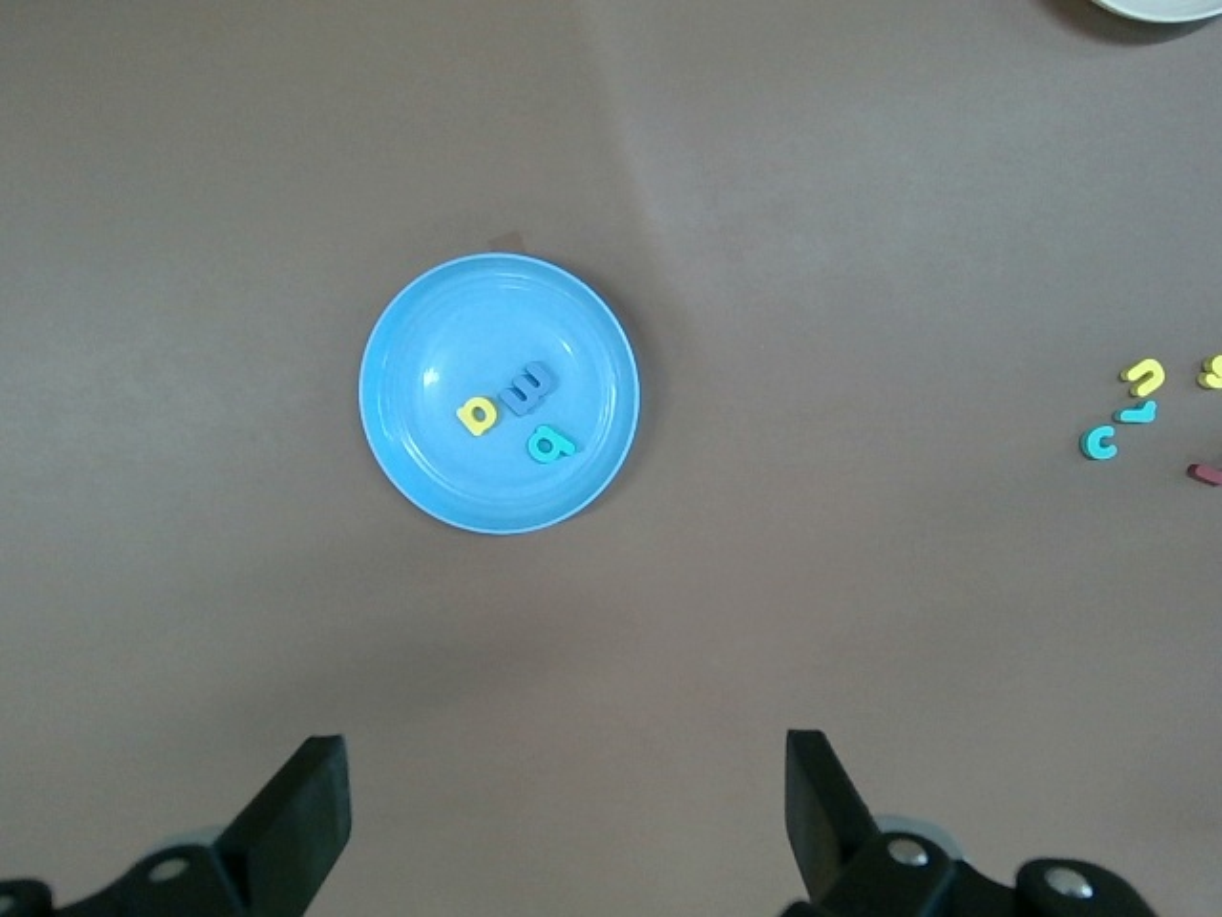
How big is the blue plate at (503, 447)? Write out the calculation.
True size ≈ 19.7 cm
Opposite edges: (359, 394), (638, 394)
Size in pixels = 638 - 359 = 279 px
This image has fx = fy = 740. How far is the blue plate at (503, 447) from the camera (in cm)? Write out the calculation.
Distance from the camera = focal length × true size / size in pixels = 740 × 19.7 / 279 = 52.3 cm
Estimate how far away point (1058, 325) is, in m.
0.539
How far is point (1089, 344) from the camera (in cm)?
54.1
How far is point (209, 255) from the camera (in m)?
0.531
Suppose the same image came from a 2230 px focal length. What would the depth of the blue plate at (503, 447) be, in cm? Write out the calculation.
Distance from the camera = focal length × true size / size in pixels = 2230 × 19.7 / 279 = 157.5 cm
